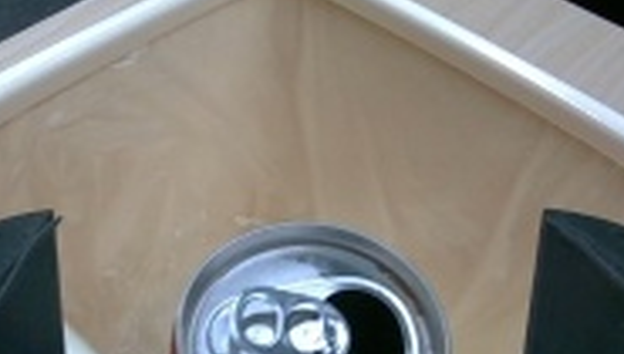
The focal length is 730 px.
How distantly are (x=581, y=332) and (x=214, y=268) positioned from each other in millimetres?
79

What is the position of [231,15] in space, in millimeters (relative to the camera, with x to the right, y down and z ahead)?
(-27, -53, 243)

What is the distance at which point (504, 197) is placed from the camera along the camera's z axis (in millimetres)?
249

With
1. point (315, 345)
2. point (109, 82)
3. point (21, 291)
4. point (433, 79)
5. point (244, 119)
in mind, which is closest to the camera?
point (21, 291)

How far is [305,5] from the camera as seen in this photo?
0.254m

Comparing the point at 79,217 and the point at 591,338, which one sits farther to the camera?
the point at 79,217

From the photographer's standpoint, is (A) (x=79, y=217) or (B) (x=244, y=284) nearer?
(B) (x=244, y=284)

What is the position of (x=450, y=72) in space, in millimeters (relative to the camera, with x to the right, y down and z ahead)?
(42, -32, 236)

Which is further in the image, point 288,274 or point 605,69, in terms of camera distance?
point 605,69

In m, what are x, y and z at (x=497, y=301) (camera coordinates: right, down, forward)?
(0.066, 0.045, 0.267)

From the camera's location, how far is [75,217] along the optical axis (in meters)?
0.228

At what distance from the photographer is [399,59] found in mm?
245

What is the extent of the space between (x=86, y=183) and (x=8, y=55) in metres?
0.228

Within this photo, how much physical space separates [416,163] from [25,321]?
19.7 cm

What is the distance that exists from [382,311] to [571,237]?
6.3 centimetres

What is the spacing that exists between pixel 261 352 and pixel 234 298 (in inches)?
0.50

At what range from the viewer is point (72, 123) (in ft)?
0.684

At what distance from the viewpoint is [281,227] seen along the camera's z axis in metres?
0.158

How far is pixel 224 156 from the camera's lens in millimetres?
280

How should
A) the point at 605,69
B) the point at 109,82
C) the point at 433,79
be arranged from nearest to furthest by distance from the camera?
the point at 109,82, the point at 433,79, the point at 605,69

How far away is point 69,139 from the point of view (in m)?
0.211

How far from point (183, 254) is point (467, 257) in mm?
108

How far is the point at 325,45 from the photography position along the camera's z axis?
0.260m
